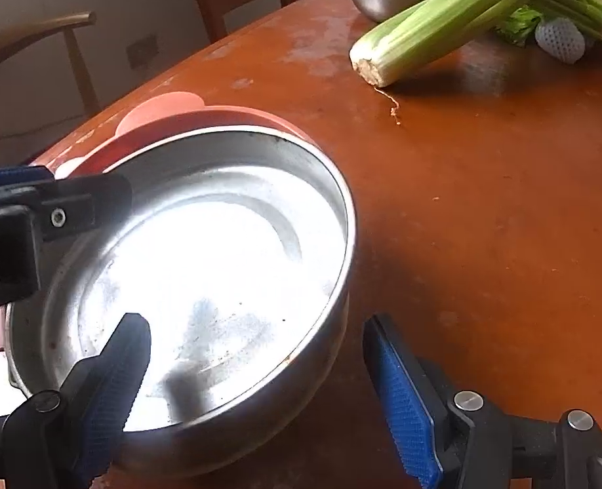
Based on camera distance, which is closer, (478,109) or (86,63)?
(478,109)

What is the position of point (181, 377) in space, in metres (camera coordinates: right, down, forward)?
(-0.040, 0.046, 0.129)

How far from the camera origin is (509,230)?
204mm

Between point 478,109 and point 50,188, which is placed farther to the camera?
point 478,109

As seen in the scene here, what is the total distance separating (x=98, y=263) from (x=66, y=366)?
0.05m

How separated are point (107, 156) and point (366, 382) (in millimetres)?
156

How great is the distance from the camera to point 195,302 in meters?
0.15

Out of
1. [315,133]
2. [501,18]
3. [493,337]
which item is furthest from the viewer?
[501,18]

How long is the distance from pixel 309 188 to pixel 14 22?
3.015 ft

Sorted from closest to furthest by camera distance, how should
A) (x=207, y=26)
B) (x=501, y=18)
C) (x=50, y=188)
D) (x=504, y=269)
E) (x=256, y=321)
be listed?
1. (x=50, y=188)
2. (x=256, y=321)
3. (x=504, y=269)
4. (x=501, y=18)
5. (x=207, y=26)

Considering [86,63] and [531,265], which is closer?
[531,265]

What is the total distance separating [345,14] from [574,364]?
1.407 ft

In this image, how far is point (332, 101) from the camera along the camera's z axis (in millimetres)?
288

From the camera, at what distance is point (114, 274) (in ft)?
0.51

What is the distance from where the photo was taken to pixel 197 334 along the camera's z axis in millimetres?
138

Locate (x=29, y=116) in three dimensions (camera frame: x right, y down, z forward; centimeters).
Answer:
(-63.1, -29.3, 75.6)

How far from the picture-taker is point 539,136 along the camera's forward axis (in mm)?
263

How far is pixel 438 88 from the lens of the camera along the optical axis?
303 millimetres

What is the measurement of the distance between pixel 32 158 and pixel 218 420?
985 millimetres

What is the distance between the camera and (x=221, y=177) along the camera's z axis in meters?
0.17

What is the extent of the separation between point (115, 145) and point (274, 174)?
8.1 centimetres

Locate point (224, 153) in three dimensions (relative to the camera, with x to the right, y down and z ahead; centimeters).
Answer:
(-3.3, -3.9, 17.0)

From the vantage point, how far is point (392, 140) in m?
0.26
